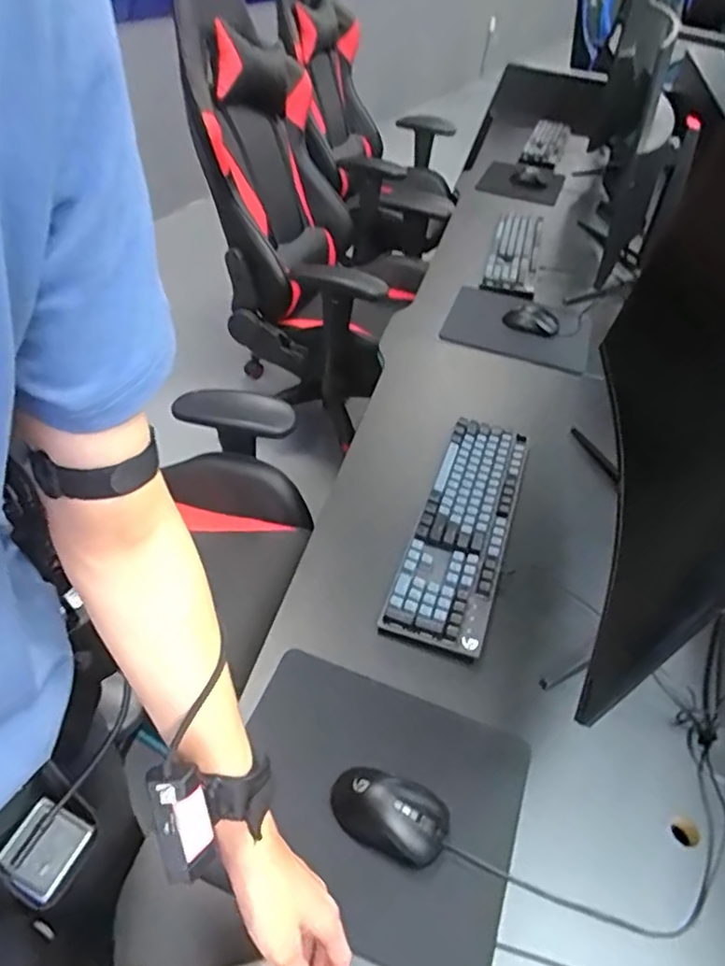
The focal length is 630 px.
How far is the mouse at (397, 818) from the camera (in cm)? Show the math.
Opposite edges: (332, 786), (445, 841)
Actual size ≈ 12.6 cm
Size in pixels = √((445 − 332)² + (841 − 786)²) = 126 px
Depth = focal length × actual size / size in pixels = 630 × 12.6 / 126 = 63.0 cm
